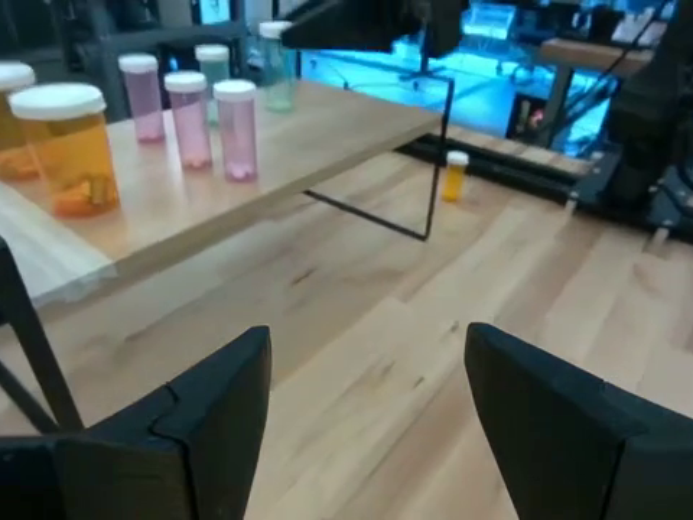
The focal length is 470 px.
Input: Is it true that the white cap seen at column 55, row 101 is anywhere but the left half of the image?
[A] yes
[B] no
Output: B
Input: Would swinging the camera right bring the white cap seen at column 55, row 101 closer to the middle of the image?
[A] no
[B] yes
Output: A
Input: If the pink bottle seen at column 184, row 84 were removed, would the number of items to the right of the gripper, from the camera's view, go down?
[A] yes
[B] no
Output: B
